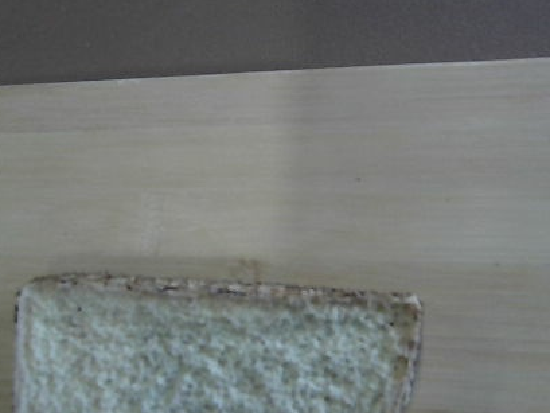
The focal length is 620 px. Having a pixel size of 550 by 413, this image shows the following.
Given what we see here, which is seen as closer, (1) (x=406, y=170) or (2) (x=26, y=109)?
(1) (x=406, y=170)

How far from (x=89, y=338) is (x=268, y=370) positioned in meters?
0.052

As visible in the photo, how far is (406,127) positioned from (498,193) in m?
0.030

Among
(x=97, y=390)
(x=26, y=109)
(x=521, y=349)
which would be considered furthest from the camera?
(x=26, y=109)

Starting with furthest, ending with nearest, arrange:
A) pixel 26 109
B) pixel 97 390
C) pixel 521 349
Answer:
pixel 26 109
pixel 97 390
pixel 521 349

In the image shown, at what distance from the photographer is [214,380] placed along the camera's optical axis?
0.558 ft

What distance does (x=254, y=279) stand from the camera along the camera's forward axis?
178 millimetres

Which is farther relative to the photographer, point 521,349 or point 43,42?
point 43,42

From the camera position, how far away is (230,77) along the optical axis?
185mm

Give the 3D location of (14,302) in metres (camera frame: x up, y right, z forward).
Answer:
(-0.029, -0.080, 0.198)

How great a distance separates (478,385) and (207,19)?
13.5cm

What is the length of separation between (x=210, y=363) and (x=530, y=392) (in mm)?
84

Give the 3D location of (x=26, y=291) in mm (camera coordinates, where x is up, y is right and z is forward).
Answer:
(-24, -71, 184)

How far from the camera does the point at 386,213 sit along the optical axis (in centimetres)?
16.9

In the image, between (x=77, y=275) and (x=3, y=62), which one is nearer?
(x=77, y=275)

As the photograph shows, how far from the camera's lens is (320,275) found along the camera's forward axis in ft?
0.567

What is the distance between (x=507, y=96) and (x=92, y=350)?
5.26 inches

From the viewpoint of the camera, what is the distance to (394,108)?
171 mm

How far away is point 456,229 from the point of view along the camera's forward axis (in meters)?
0.163

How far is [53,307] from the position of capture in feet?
0.595

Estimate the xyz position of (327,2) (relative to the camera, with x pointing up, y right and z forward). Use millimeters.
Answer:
(63, 16, 188)

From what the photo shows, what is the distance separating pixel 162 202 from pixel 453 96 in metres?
0.090

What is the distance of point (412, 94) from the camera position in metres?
0.170
